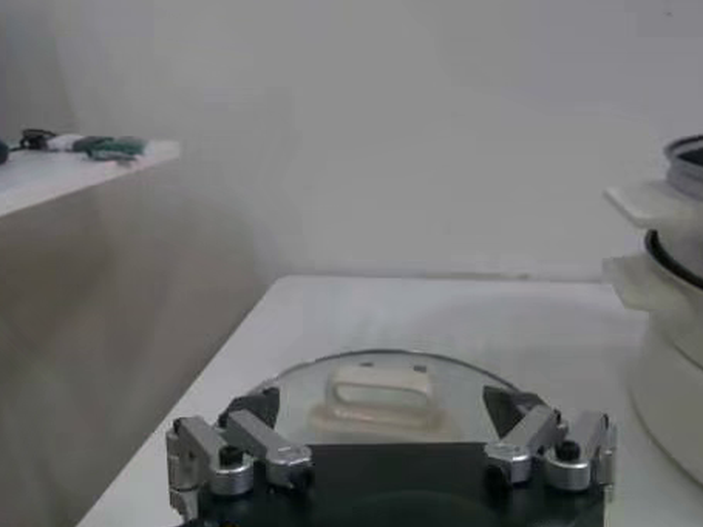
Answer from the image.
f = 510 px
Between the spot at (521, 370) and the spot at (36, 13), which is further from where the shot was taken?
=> The spot at (36, 13).
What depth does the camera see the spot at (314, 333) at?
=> 58.9 centimetres.
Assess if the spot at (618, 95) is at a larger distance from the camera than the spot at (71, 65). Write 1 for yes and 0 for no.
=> 0
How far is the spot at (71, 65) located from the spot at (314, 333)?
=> 52.1 centimetres.
